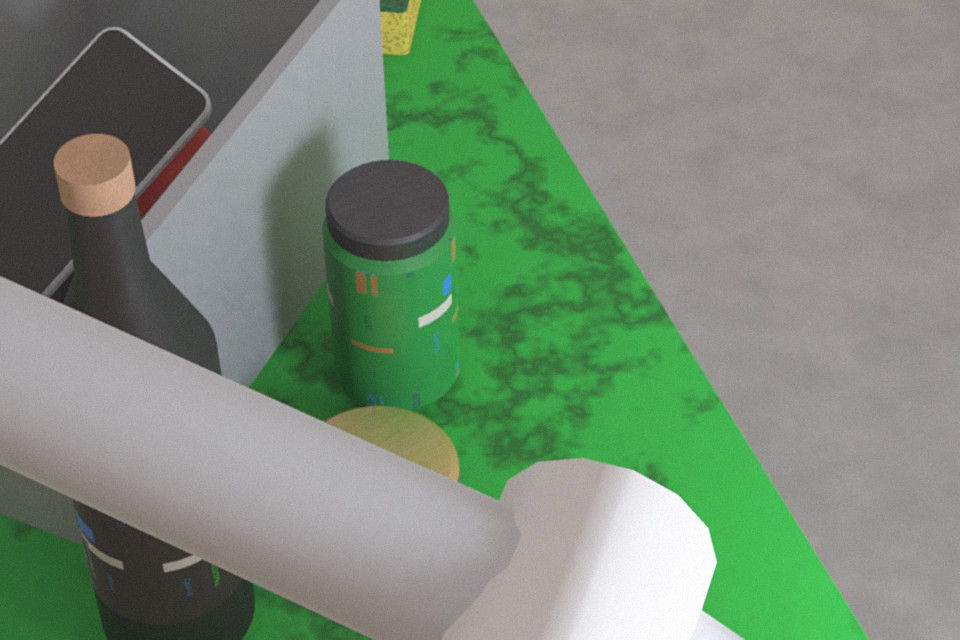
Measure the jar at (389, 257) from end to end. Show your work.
True size ≈ 13.4 cm
Edge pixels: (386, 160), (394, 406)
Apparent size = √((394 - 386)² + (406 - 160)²) = 246 px
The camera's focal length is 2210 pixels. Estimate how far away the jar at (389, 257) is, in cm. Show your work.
Distance from the camera = focal length · true size / apparent size = 2210 · 13.4 / 246 = 120.4 cm
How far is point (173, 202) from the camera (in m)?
1.05
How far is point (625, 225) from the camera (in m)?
2.57
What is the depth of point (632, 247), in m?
2.54
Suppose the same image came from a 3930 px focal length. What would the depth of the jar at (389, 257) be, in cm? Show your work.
Distance from the camera = focal length · true size / apparent size = 3930 · 13.4 / 246 = 214.1 cm
